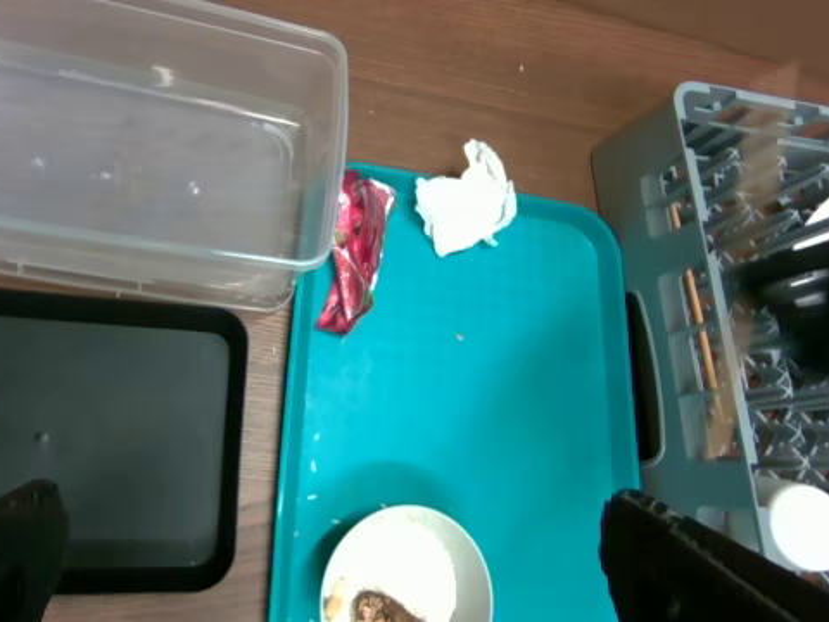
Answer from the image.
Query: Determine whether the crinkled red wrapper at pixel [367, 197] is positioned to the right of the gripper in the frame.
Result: yes
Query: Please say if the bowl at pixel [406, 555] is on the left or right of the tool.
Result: My answer: right.
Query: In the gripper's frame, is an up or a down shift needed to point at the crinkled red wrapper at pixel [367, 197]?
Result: Shift down.
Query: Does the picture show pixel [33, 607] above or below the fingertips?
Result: Pixel [33, 607] appears below the fingertips in the picture.
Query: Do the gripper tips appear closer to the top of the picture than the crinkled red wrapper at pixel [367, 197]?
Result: No.
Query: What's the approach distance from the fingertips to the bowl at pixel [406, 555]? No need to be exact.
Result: Still 217 millimeters.
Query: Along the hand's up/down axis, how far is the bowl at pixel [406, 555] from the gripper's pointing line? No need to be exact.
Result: Should be 265 millimeters down.
